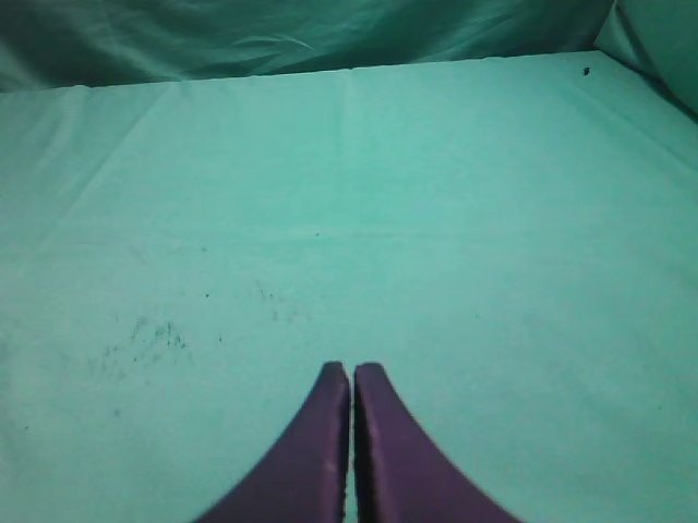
[request] Depth-wise, which is further back, pixel (71, 114) or pixel (658, 444)?
[reply] pixel (71, 114)
[request] What's the length of the vector from pixel (67, 393) to pixel (299, 507)? In millimetres, please.
[reply] 289 millimeters
[request] At what distance from the camera does pixel (244, 155) appear? In millimetres, please.
[reply] 519 millimeters
[request] How far into the scene is pixel (67, 393), counting from the camera? In millimetres, please.
[reply] 304 millimeters
[request] I want to know how far pixel (65, 452) is from the camera. In millimetres, please.
[reply] 274 millimeters
